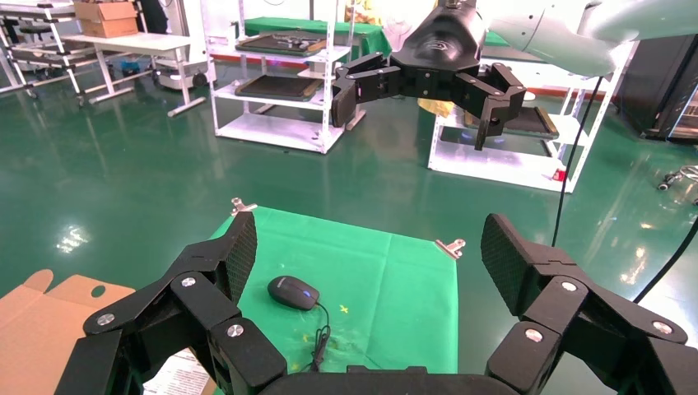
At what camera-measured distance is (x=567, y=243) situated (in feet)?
6.14

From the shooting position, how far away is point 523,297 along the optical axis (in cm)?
12.0
